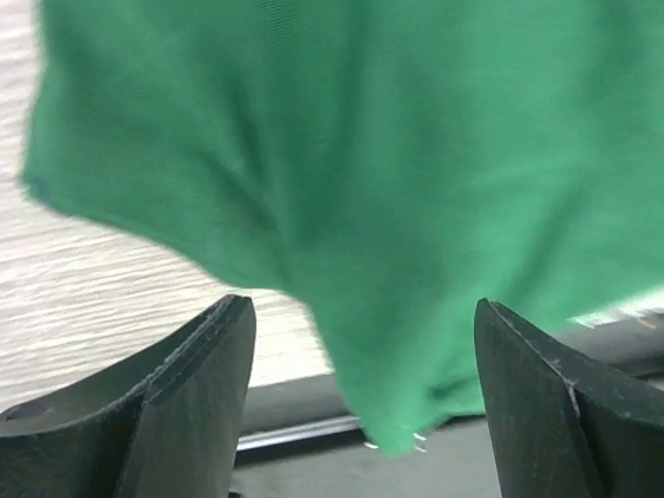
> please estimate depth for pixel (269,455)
The depth is 24.7 centimetres.
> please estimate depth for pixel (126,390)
The depth is 9.0 centimetres.
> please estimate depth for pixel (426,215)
The depth is 17.2 centimetres.
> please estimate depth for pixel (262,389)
The depth is 23.1 centimetres.
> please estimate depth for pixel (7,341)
The depth is 21.3 centimetres.
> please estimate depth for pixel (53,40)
The depth is 17.0 centimetres.
